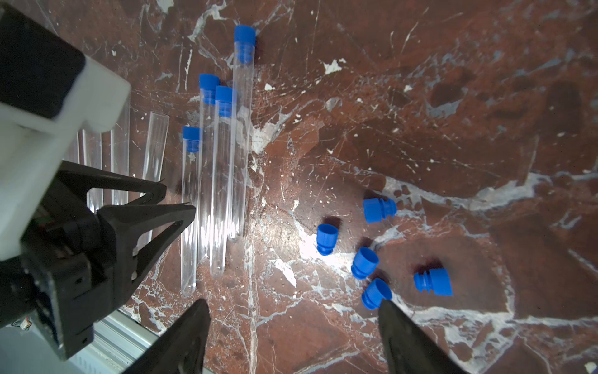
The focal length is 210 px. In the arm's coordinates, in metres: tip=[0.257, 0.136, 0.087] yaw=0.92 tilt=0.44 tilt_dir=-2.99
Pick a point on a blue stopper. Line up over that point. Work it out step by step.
Blue stopper: at (327, 235)
Going straight down, the gripper lands at: (322, 245)
Error right in the image ≈ 0.004 m
Error up in the image ≈ 0.008 m
Image right, in the arm's axes = (cos(yaw), sin(yaw)) = (cos(0.92), sin(0.92)) = (0.606, 0.796)
Image up, in the arm's axes = (-sin(yaw), cos(yaw)) = (-0.796, 0.606)
Move = error right × image right + error up × image up = 0.004 × (0.606, 0.796) + 0.008 × (-0.796, 0.606) = (-0.004, 0.008) m
Goal = tip + move = (0.257, 0.136) + (-0.004, 0.008) = (0.253, 0.144) m
Distance to move = √((-0.004)² + 0.008²) = 0.009 m
Already lined up (within 0.02 m)? 0.009 < 0.02, so yes
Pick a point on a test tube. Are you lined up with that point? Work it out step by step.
Test tube: at (244, 31)
Going straight down, the gripper lands at: (322, 245)
Error right in the image ≈ -0.060 m
Error up in the image ≈ 0.144 m
Image right, in the arm's axes = (cos(yaw), sin(yaw)) = (cos(0.92), sin(0.92)) = (0.606, 0.796)
Image up, in the arm's axes = (-sin(yaw), cos(yaw)) = (-0.796, 0.606)
Move = error right × image right + error up × image up = -0.060 × (0.606, 0.796) + 0.144 × (-0.796, 0.606) = (-0.151, 0.040) m
Goal = tip + move = (0.257, 0.136) + (-0.151, 0.040) = (0.106, 0.176) m
Distance to move = √((-0.151)² + 0.040²) = 0.156 m
Lined up (within 0.02 m)? 0.156 ≥ 0.02, so no
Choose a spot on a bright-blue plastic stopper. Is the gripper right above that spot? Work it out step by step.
Bright-blue plastic stopper: at (433, 281)
Going straight down, the gripper lands at: (322, 245)
Error right in the image ≈ 0.074 m
Error up in the image ≈ -0.013 m
Image right, in the arm's axes = (cos(yaw), sin(yaw)) = (cos(0.92), sin(0.92)) = (0.606, 0.796)
Image up, in the arm's axes = (-sin(yaw), cos(yaw)) = (-0.796, 0.606)
Move = error right × image right + error up × image up = 0.074 × (0.606, 0.796) + (-0.013) × (-0.796, 0.606) = (0.055, 0.051) m
Goal = tip + move = (0.257, 0.136) + (0.055, 0.051) = (0.312, 0.187) m
Distance to move = √(0.055² + 0.051²) = 0.075 m
Lined up (within 0.02 m)? 0.075 ≥ 0.02, so no
